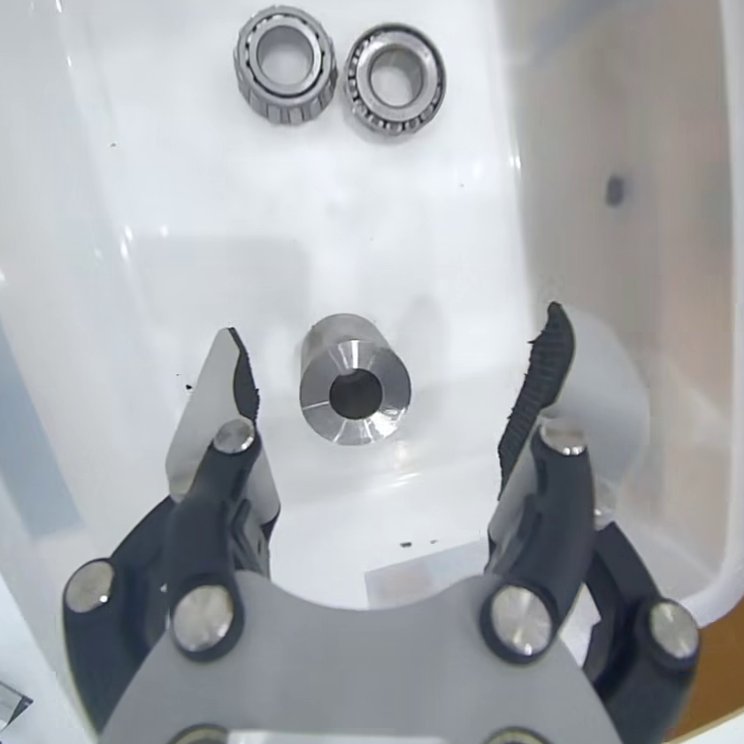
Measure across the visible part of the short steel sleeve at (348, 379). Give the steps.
True size ≈ 3.6 cm
Edge pixels: (301, 379), (410, 379)
Size in pixels = 410 - 301 = 109 px
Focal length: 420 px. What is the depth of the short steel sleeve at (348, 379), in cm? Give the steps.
Distance from the camera = focal length * true size / size in pixels = 420 * 3.6 / 109 = 13.9 cm
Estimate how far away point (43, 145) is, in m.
0.155
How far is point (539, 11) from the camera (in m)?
0.150
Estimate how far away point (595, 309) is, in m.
0.160
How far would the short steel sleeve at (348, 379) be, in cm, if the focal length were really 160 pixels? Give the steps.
Distance from the camera = focal length * true size / size in pixels = 160 * 3.6 / 109 = 5.3 cm
